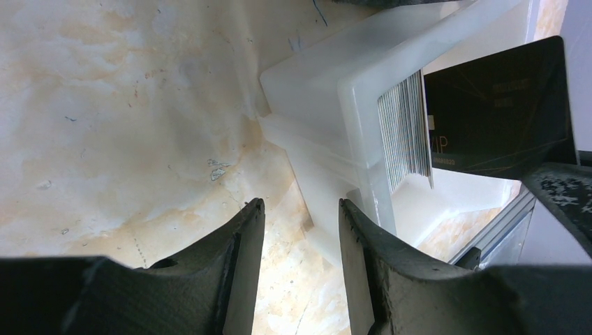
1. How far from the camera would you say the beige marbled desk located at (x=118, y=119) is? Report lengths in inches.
4.8 inches.
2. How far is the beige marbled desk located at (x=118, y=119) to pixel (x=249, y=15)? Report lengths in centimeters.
7.4 centimeters.
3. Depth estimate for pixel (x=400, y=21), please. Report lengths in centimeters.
14.9 centimeters.
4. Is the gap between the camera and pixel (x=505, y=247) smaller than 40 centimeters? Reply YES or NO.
NO.
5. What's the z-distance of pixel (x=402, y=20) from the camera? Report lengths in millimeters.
150 millimeters.
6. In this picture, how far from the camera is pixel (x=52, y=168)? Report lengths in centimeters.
11.5 centimeters.
